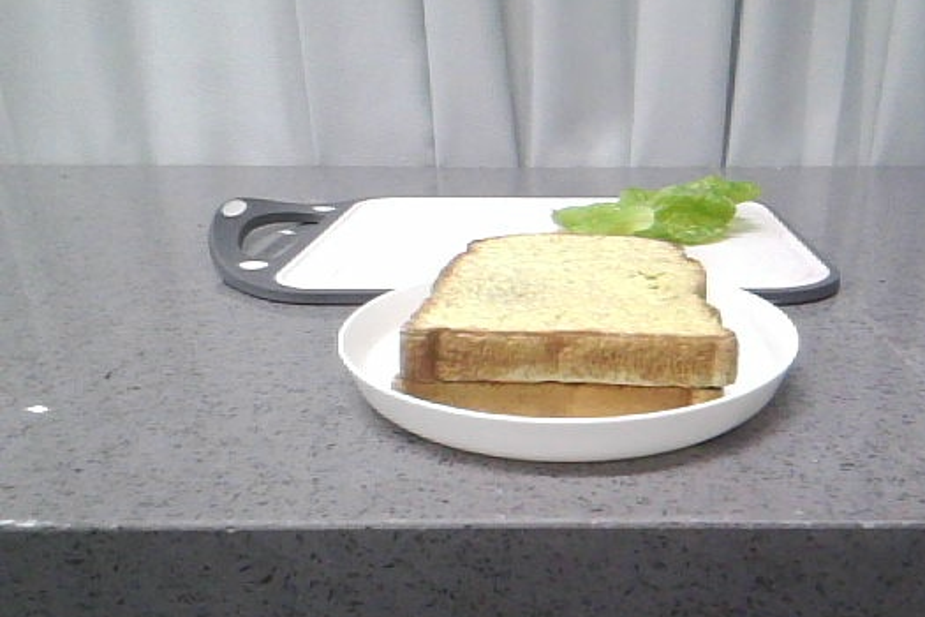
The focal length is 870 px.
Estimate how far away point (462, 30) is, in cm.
78.7
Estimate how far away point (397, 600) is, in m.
0.27
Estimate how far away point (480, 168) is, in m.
0.84
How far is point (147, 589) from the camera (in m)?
0.27
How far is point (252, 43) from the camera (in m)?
0.82
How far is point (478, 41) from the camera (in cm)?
79.3
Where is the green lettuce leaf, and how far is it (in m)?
(686, 212), 0.545 m
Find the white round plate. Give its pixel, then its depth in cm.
(376, 334), 37.8 cm
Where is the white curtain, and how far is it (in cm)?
(92, 74), 81.9 cm
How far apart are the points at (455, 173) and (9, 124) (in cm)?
42.8
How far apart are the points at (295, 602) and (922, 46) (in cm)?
77.7
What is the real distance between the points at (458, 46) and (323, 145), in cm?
16.4
